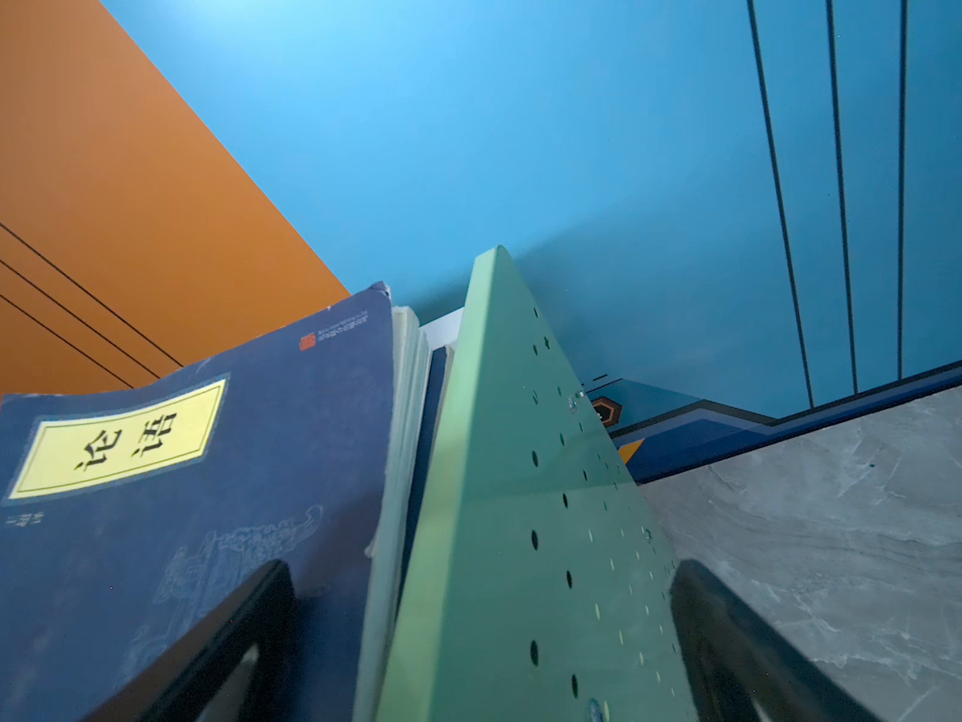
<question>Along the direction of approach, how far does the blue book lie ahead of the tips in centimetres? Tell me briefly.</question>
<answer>Roughly 4.7 cm.</answer>
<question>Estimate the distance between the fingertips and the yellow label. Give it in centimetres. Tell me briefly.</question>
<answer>Around 16.7 cm to the yellow label.</answer>
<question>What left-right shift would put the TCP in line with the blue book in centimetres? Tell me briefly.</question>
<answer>11.9 cm left or so.</answer>
